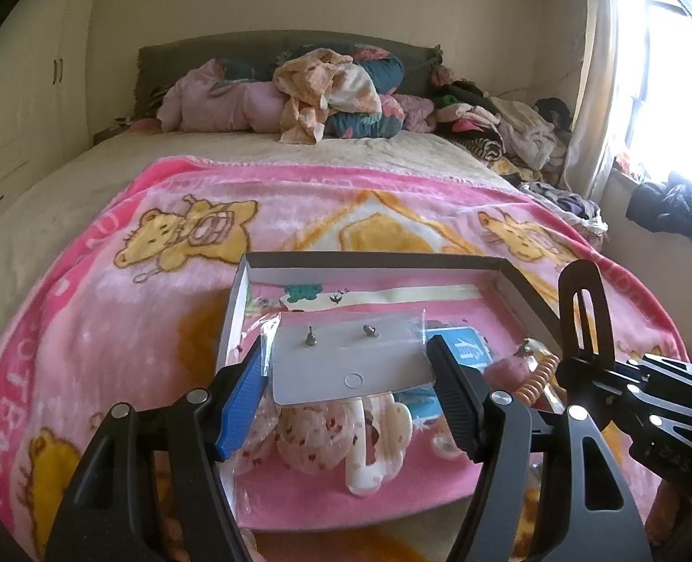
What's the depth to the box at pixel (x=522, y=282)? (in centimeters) About 28.2 centimeters.
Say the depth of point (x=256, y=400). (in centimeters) The depth is 9.3 centimeters.
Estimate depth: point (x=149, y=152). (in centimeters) It's about 74.6 centimeters away.
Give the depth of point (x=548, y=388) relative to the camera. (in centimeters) Looks like 17.9 centimeters.
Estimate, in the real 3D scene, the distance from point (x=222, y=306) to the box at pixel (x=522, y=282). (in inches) The distance is about 12.6 inches.
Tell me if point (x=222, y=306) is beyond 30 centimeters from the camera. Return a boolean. false
